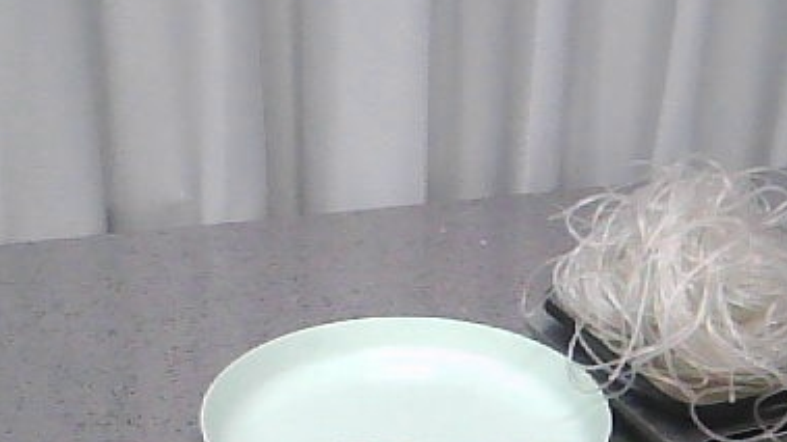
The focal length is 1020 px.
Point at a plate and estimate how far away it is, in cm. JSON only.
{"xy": [472, 393], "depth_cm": 51.1}
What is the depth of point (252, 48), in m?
0.719
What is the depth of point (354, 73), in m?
0.766
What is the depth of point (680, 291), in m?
0.451
